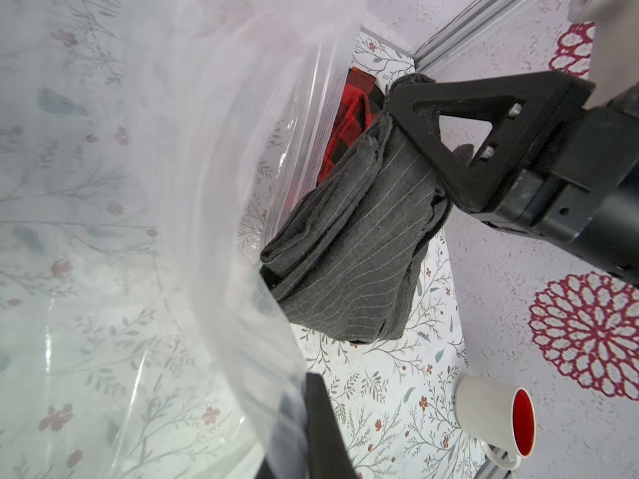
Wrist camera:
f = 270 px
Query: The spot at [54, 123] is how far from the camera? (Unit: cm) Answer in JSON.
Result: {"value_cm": 19.3}
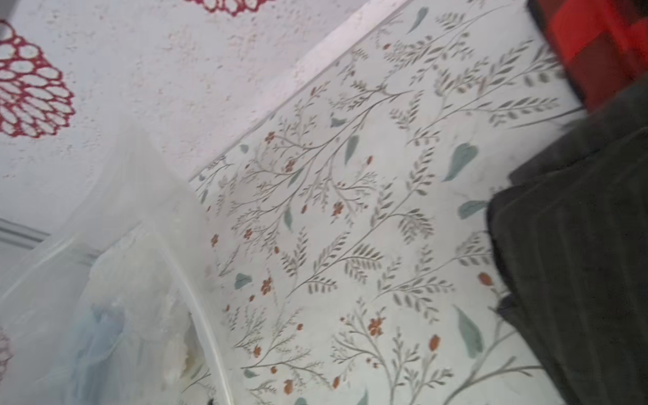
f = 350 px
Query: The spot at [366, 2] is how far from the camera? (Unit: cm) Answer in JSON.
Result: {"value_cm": 43.1}
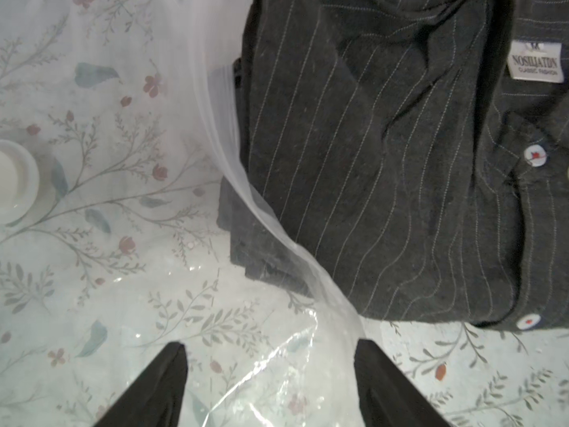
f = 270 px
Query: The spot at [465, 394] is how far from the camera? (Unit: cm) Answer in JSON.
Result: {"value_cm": 19.3}
